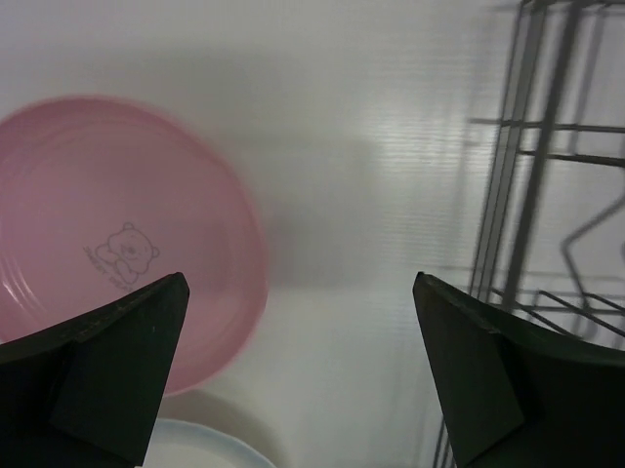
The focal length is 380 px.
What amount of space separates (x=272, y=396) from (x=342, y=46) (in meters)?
0.239

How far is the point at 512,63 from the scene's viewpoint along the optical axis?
0.209m

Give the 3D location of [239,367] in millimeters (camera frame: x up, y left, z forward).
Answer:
(-95, 55, 274)

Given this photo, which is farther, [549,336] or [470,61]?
[470,61]

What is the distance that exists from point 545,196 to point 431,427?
183mm

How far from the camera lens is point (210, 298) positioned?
0.259m

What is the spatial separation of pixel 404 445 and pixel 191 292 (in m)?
0.196

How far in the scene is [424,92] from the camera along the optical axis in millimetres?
216

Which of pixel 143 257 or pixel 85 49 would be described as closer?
pixel 85 49

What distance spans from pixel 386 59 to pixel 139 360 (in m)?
0.191

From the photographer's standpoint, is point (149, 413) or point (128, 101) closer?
point (149, 413)

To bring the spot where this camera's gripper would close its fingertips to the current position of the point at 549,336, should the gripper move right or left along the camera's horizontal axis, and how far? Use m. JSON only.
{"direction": "right", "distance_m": 0.058}

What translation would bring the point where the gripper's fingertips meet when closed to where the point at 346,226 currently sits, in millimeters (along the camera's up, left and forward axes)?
(23, -25, 91)

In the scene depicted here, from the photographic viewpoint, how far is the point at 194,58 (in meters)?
0.216

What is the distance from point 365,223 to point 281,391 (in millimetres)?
140

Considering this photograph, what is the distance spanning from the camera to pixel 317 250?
246 millimetres

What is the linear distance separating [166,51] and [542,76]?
0.691 ft

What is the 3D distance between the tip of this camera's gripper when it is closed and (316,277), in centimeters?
10.3

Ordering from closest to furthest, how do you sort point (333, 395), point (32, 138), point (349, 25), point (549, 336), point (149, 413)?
point (549, 336), point (149, 413), point (349, 25), point (32, 138), point (333, 395)

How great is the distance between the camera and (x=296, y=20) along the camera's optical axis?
20.8 cm

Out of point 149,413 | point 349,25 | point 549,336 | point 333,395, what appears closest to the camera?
point 549,336

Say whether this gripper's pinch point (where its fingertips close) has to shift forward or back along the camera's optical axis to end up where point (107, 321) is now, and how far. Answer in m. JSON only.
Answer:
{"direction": "back", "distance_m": 0.054}

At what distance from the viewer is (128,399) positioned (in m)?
0.102

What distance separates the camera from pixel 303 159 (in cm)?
23.0

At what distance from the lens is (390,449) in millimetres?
291

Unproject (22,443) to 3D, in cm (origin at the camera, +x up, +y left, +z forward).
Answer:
(-3.7, 5.2, 6.7)

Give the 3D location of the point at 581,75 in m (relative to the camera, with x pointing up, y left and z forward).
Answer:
(0.087, -0.146, 0.208)
